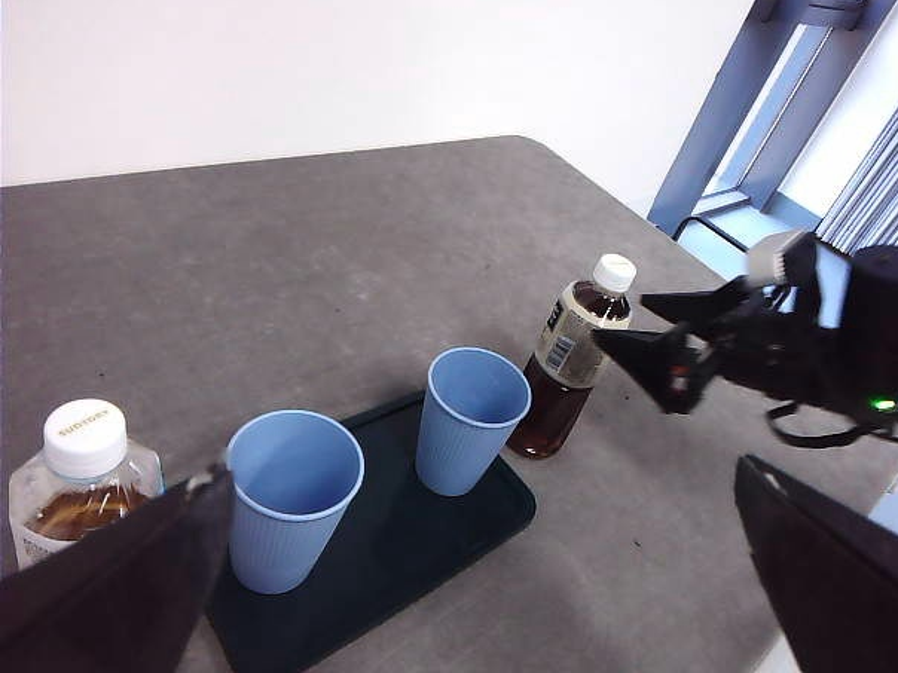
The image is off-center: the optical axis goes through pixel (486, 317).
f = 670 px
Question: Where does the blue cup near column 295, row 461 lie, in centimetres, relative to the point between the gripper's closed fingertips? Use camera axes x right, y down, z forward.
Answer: [-13.2, 6.9, 34.0]

